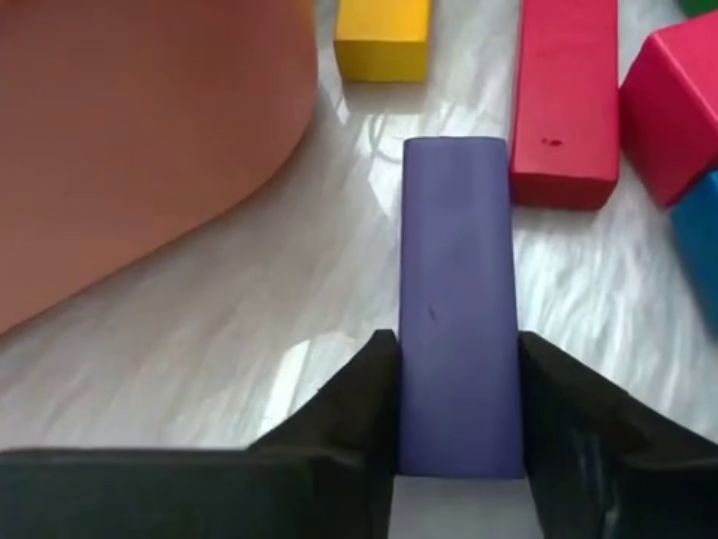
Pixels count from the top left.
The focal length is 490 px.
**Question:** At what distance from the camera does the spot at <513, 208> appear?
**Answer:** 11.7cm.

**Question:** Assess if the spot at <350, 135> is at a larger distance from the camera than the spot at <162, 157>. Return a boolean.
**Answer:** True

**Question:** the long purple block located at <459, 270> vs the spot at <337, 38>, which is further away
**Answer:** The spot at <337, 38>.

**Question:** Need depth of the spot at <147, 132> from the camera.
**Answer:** 8.2cm.

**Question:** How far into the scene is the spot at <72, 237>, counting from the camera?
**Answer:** 9.3cm.

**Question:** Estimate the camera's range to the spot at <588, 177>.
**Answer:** 10.3cm.

